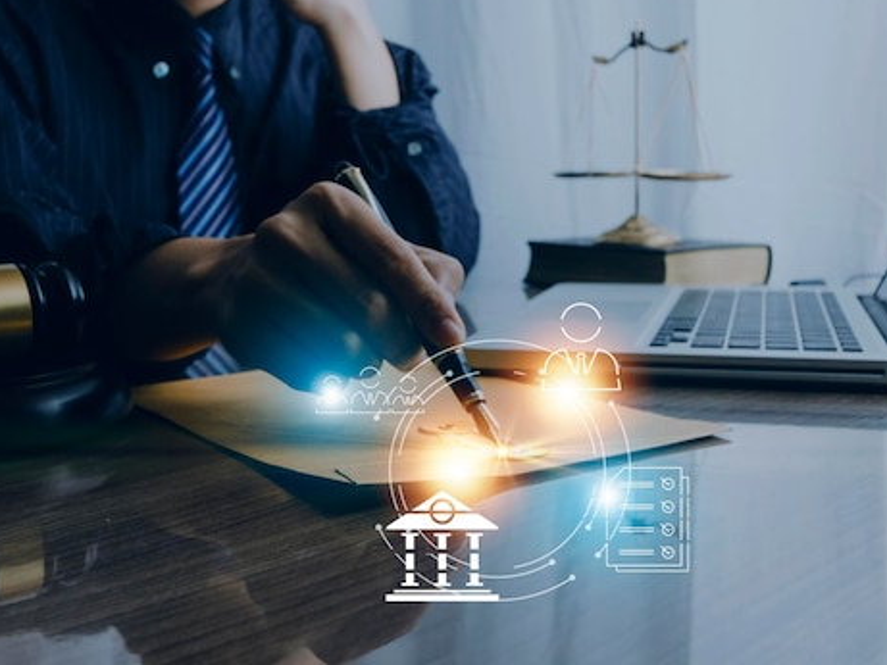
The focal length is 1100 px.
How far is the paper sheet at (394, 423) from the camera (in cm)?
41.8
